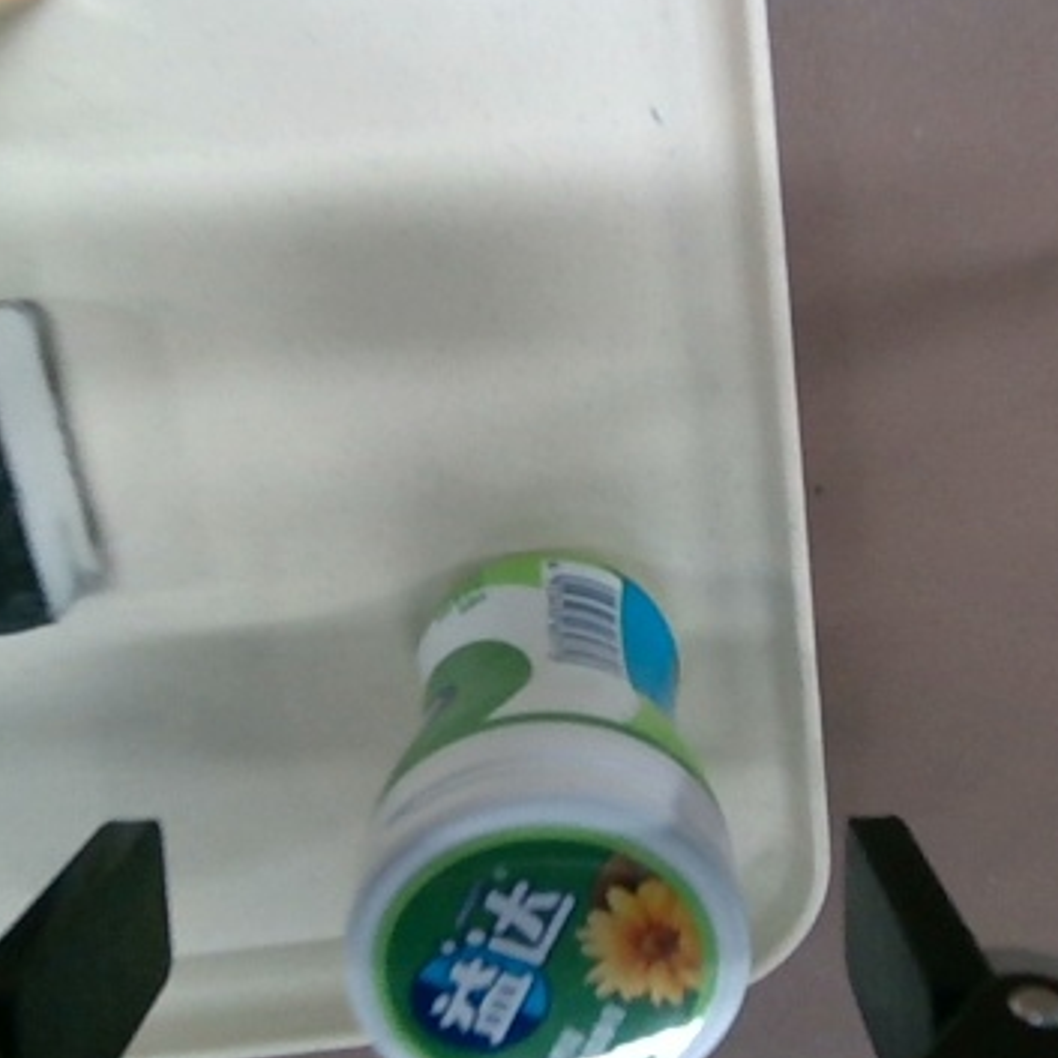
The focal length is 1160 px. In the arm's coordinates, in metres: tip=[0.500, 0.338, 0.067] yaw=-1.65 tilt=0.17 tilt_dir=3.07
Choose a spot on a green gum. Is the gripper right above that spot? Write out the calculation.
Green gum: at (549, 864)
Where the gripper would land: (516, 829)
Error right in the picture ≈ 0.005 m
Error up in the picture ≈ 0.001 m
Picture right, in the arm's axes = (cos(yaw), sin(yaw)) = (cos(-1.65), sin(-1.65)) = (-0.079, -0.997)
Picture up, in the arm's axes = (-sin(yaw), cos(yaw)) = (0.997, -0.079)
Move = error right · picture right + error up · picture up = 0.005 · (-0.079, -0.997) + 0.001 · (0.997, -0.079) = (0.001, -0.005) m
New position = tip + move = (0.500, 0.338) + (0.001, -0.005) = (0.501, 0.333) m
Length of the move = √(0.001² + (-0.005)²) = 0.005 m
Lined up (within 0.02 m)? 0.005 < 0.02, so yes
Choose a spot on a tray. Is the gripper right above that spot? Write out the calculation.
Tray: at (370, 163)
Where the gripper would land: (516, 829)
Error right in the picture ≈ -0.027 m
Error up in the picture ≈ 0.083 m
Picture right, in the arm's axes = (cos(yaw), sin(yaw)) = (cos(-1.65), sin(-1.65)) = (-0.079, -0.997)
Picture up, in the arm's axes = (-sin(yaw), cos(yaw)) = (0.997, -0.079)
Move = error right · picture right + error up · picture up = -0.027 · (-0.079, -0.997) + 0.083 · (0.997, -0.079) = (0.085, 0.020) m
New position = tip + move = (0.500, 0.338) + (0.085, 0.020) = (0.585, 0.358) m
Length of the move = √(0.085² + 0.020²) = 0.087 m
Lined up (within 0.02 m)? 0.087 ≥ 0.02, so no
